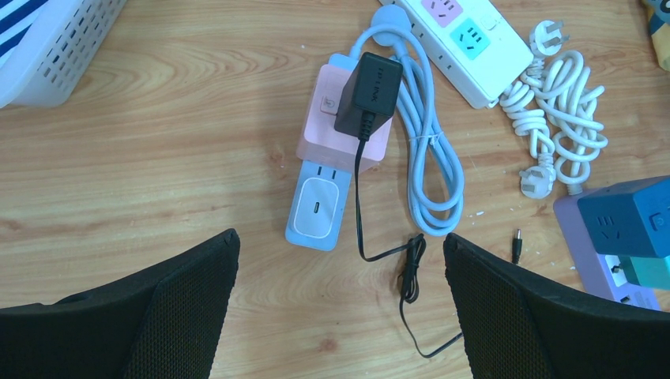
Q1. If this shot were printed on clear film and looked at from the front, would the black adapter @ column 370, row 90 appear on the left or right of the white power strip @ column 478, row 50?
A) right
B) left
A1. B)

Q2. Loading items starting from the right side of the image, is the white power strip @ column 478, row 50 loaded before or after the pink socket block @ column 326, row 146?
A) after
B) before
A2. B)

Q3. Consider two claims. First: the white power strip @ column 478, row 50 is farther from the lens than the black adapter @ column 370, row 90. Second: the black adapter @ column 370, row 90 is farther from the lens than the white power strip @ column 478, row 50. Which one is correct, the second claim or the first claim?
A) the first claim
B) the second claim
A3. A)

